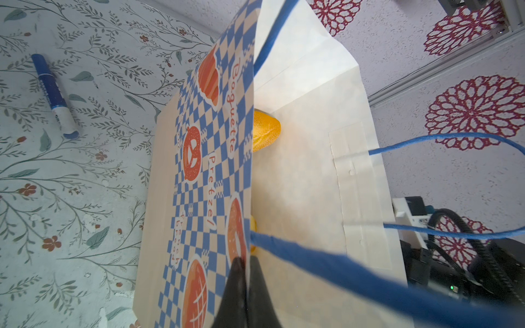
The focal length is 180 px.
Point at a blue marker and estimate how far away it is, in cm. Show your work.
Location: (57, 103)
Edges: (34, 54), (73, 138)
Apparent size = sqrt((73 - 34)^2 + (138 - 54)^2) = 93 px
True size: about 13.7 cm
Distance from the camera = focal length * true size / apparent size = 180 * 13.7 / 93 = 26.5 cm
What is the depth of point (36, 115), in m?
0.272
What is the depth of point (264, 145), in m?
0.292
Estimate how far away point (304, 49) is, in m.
0.191
